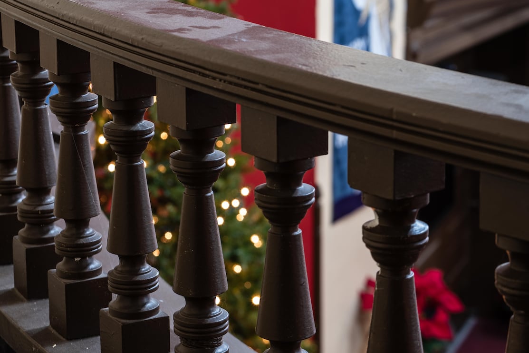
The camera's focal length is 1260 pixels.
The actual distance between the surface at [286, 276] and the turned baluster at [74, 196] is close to 0.5 metres.
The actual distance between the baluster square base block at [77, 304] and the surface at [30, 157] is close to 0.3 metres.
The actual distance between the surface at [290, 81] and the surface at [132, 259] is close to 0.5 metres.
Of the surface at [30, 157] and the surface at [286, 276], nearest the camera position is the surface at [286, 276].
